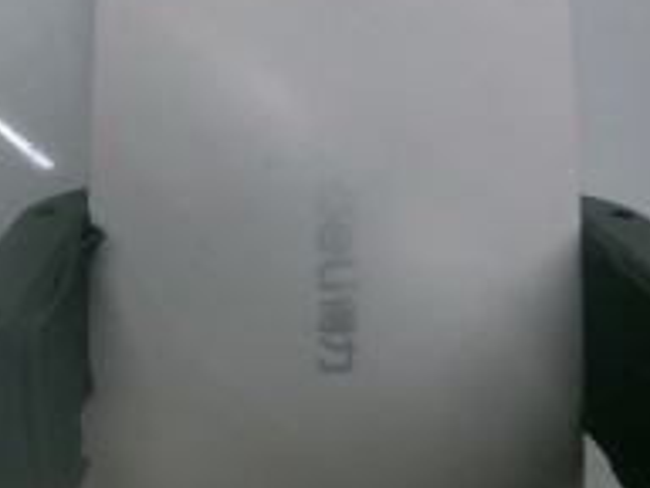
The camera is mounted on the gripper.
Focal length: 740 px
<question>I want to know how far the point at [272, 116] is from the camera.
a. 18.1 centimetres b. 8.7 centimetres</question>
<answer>b.</answer>
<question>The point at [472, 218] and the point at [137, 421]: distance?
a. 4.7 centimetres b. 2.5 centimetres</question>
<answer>a.</answer>
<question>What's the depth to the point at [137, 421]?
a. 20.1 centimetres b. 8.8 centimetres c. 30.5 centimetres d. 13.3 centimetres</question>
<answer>b.</answer>
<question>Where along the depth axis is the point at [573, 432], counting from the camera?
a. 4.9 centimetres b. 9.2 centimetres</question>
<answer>b.</answer>
